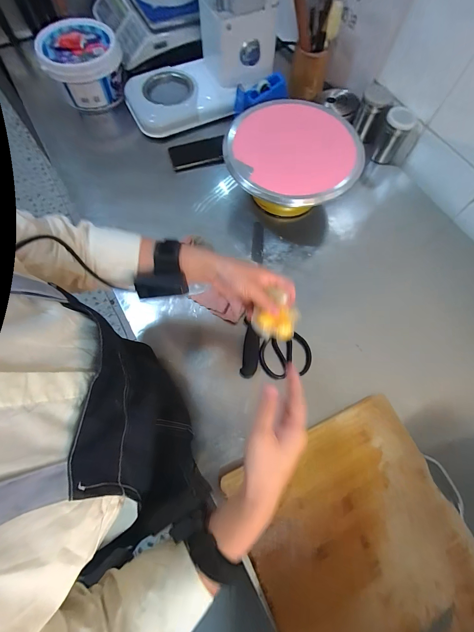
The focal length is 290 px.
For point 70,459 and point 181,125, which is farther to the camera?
point 181,125

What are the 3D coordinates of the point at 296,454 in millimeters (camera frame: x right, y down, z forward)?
(62, 145, 302)

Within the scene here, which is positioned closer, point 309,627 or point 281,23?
point 309,627

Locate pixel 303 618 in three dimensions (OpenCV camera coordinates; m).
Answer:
(0.098, 0.445, 0.425)

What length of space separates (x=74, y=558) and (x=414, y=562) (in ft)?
1.69

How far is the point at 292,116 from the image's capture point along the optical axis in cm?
66.2

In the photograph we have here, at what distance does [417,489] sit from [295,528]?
0.721 ft

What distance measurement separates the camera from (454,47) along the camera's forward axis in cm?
56.6

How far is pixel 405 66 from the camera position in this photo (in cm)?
64.5

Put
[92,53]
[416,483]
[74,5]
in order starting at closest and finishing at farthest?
[416,483], [92,53], [74,5]

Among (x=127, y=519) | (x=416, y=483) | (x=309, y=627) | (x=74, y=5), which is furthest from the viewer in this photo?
(x=74, y=5)

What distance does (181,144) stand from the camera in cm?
77.6

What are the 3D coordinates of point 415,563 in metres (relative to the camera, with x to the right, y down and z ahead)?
(0.282, 0.392, 0.456)

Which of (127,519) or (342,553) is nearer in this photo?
(127,519)

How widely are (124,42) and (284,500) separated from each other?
1.22m

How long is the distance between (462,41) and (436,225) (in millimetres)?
376

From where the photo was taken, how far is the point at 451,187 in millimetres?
696

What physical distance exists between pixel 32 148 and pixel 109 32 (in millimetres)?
1277

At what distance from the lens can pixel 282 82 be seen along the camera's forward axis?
75.3 cm

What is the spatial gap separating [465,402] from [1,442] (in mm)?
1071

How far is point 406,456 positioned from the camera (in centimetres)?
51.0

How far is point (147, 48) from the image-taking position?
0.79 metres

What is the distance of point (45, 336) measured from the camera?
0.24m
